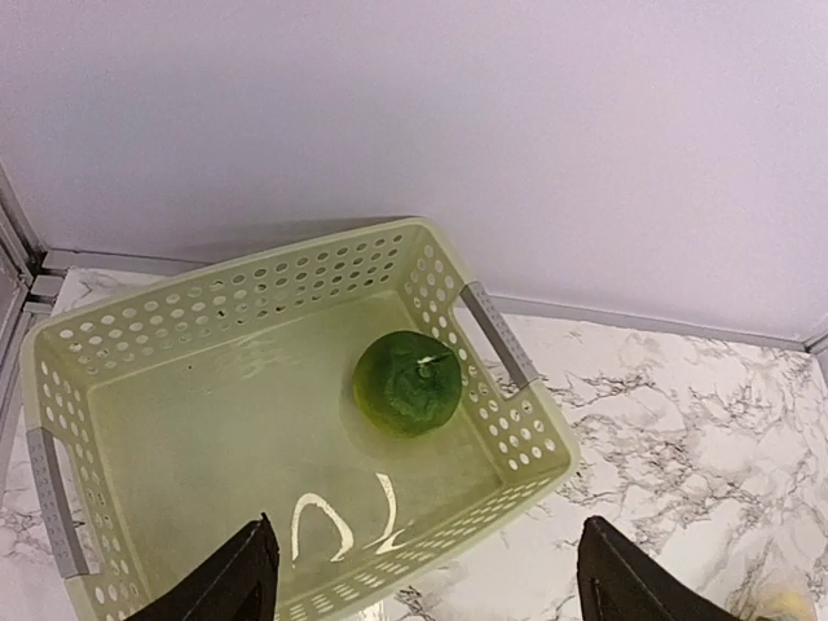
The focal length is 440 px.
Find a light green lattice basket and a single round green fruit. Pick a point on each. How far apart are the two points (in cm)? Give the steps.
Light green lattice basket: at (511, 427), depth ~ 29.4 cm
Single round green fruit: at (408, 382), depth ~ 27.3 cm
Offset across the image ~ 8.0 cm
Depth offset = 29.4 - 27.3 = 2.1 cm
Total distance = sqrt(offset across the image**2 + depth offset**2) = sqrt(8.0**2 + 2.1**2) = 8.3 cm
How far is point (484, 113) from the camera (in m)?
0.257
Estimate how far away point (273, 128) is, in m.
0.252
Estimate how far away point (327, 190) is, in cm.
30.0
